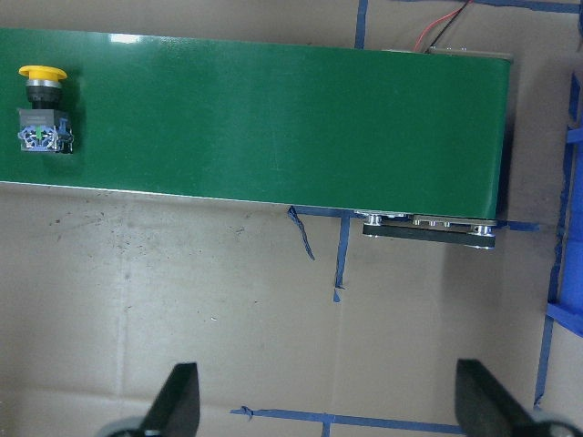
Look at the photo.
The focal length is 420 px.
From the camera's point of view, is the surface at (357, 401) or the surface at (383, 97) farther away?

the surface at (357, 401)

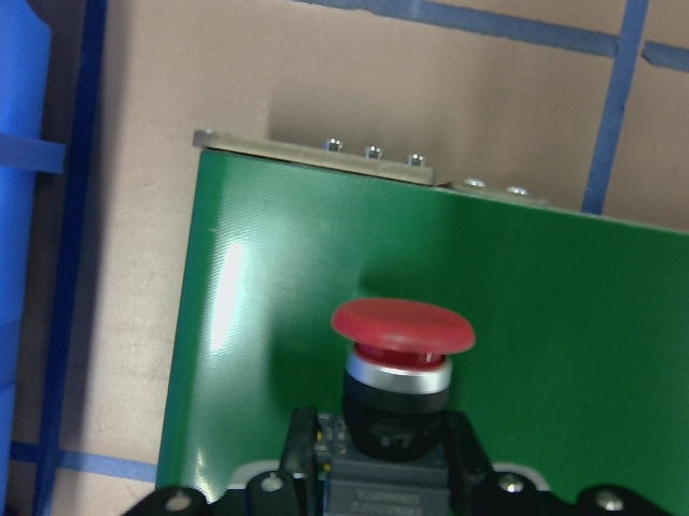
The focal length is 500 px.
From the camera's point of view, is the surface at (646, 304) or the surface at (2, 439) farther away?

the surface at (2, 439)

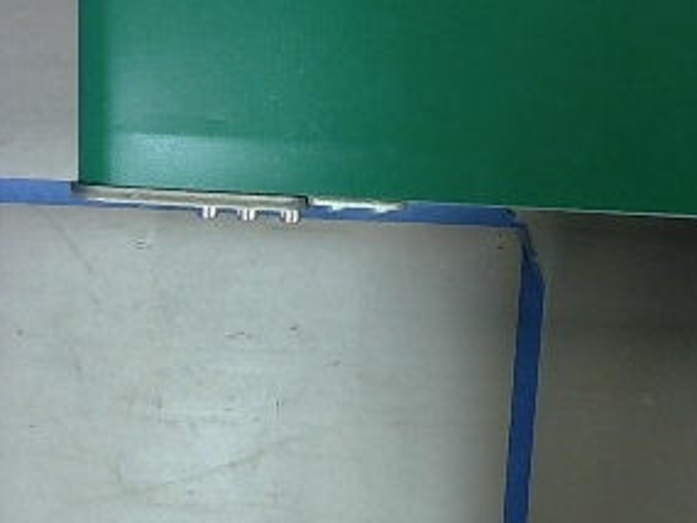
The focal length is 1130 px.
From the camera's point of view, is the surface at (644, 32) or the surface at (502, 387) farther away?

the surface at (502, 387)

